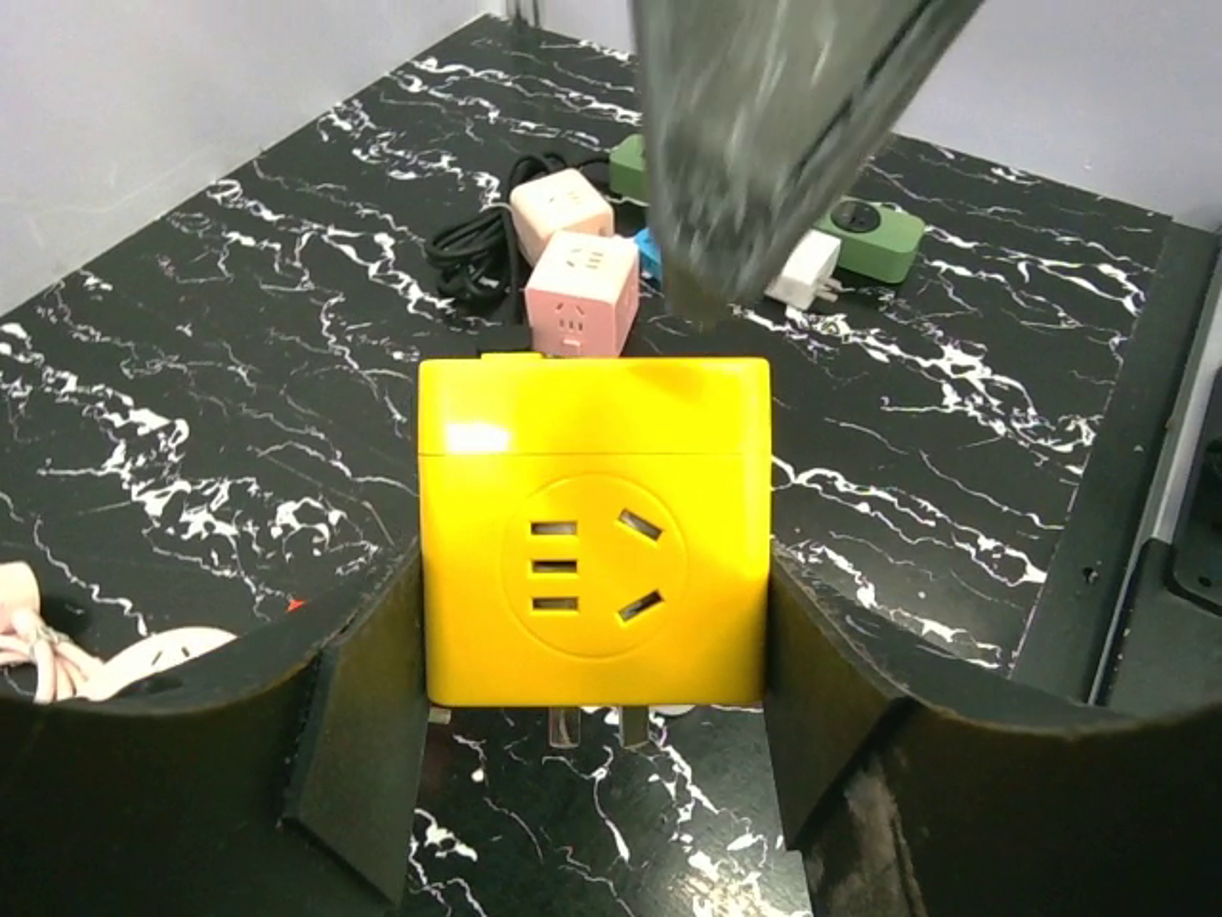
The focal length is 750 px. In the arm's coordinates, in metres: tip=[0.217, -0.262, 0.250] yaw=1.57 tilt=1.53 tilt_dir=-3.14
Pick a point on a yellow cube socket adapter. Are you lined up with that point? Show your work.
Yellow cube socket adapter: pixel (596, 526)
Spot straight below the gripper: (604, 561)
Offset right in the image ~ 0.000 m
Offset up in the image ~ -0.008 m (measured in the arm's xy plane; from this camera angle, the point appears above the landing spot)
Image right, in the arm's axes = (cos(yaw), sin(yaw)) = (cos(1.57), sin(1.57)) = (0.001, 1.000)
Image up, in the arm's axes = (-sin(yaw), cos(yaw)) = (-1.000, 0.001)
Move = offset right * image right + offset up * image up = 0.000 * (0.001, 1.000) + (-0.008) * (-1.000, 0.001) = (0.008, 0.000) m
Target = tip + move = (0.217, -0.262) + (0.008, 0.000) = (0.225, -0.262) m
Length of the move = sqrt(0.008**2 + 0.000**2) = 0.008 m
Lined up (within 0.02 m)? 0.008 < 0.02, so yes
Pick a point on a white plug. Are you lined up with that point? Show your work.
White plug: pixel (802, 277)
Spot straight below the gripper: (604, 561)
Offset right in the image ~ 0.123 m
Offset up in the image ~ 0.340 m
Image right, in the arm's axes = (cos(yaw), sin(yaw)) = (cos(1.57), sin(1.57)) = (0.001, 1.000)
Image up, in the arm's axes = (-sin(yaw), cos(yaw)) = (-1.000, 0.001)
Move = offset right * image right + offset up * image up = 0.123 * (0.001, 1.000) + 0.340 * (-1.000, 0.001) = (-0.340, 0.123) m
Target = tip + move = (0.217, -0.262) + (-0.340, 0.123) = (-0.123, -0.139) m
Length of the move = sqrt((-0.340)**2 + 0.123**2) = 0.362 m
Lined up (within 0.02 m)? 0.362 >= 0.02, so no
